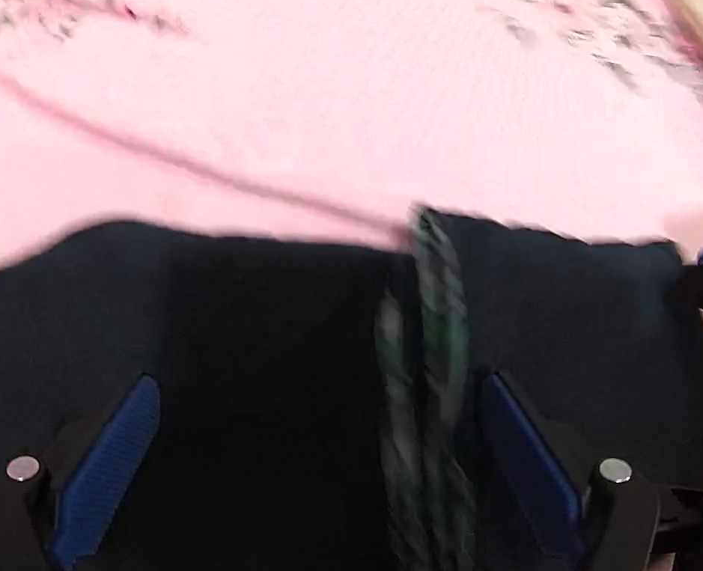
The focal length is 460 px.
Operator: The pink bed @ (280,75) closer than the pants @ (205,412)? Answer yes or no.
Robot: No.
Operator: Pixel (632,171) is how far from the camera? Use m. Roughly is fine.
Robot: Approx. 0.27 meters.
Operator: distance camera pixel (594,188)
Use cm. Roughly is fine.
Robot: Approx. 26 centimeters.
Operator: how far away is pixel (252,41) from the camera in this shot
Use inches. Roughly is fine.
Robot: Approx. 10 inches.
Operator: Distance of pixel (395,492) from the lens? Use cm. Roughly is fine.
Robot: Approx. 13 centimeters.
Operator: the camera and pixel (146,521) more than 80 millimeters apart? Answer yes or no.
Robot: Yes.
